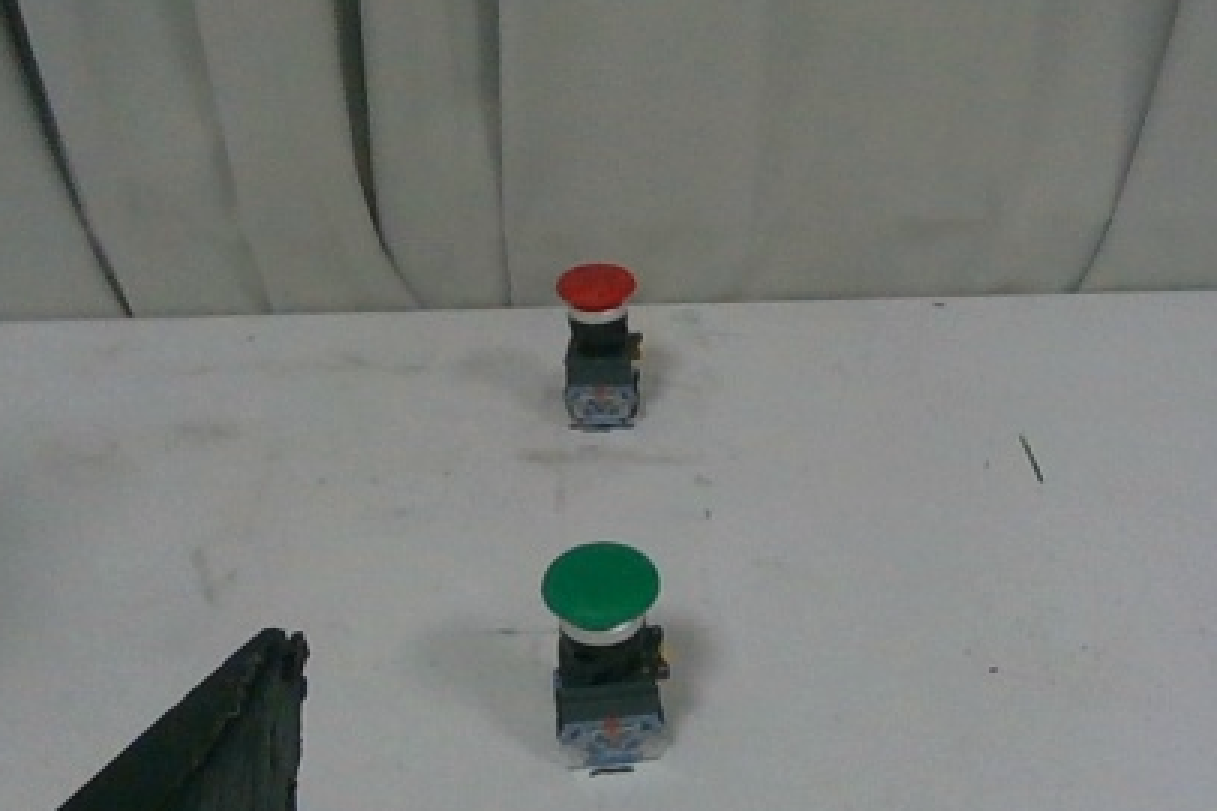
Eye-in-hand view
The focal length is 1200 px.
I'm curious how wide the green button seen at (602, 584) is. Use centimetres. Round it. Format: JSON -> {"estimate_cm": 4}
Could you tell me how far apart the red-capped button seen at (590, 289) and the green button seen at (602, 584) really are in centimetres? Round it. Format: JSON -> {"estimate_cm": 22}
Tell me which of the green button seen at (602, 584) and the red-capped button seen at (590, 289) sits nearer to the lens. Format: JSON -> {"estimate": "green button"}
